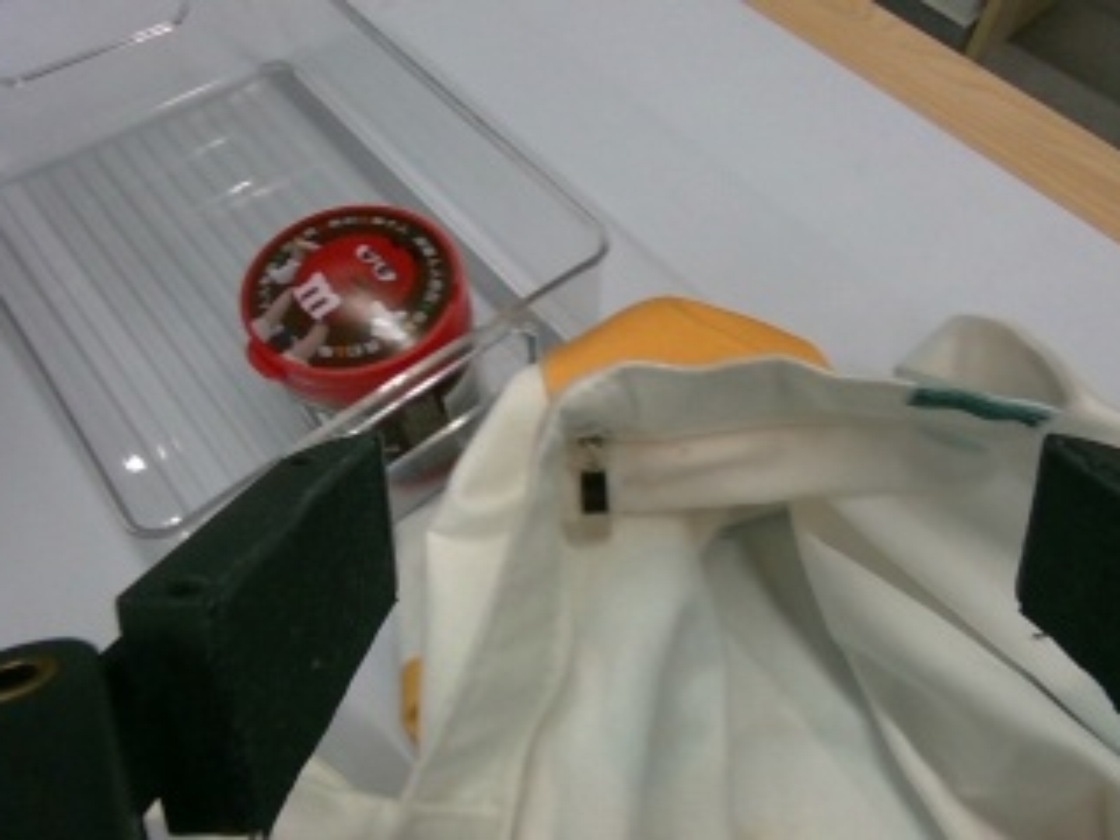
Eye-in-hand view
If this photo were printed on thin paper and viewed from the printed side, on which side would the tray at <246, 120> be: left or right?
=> left
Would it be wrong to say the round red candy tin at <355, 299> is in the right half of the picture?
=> yes
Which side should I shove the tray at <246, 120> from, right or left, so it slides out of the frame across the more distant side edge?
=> left
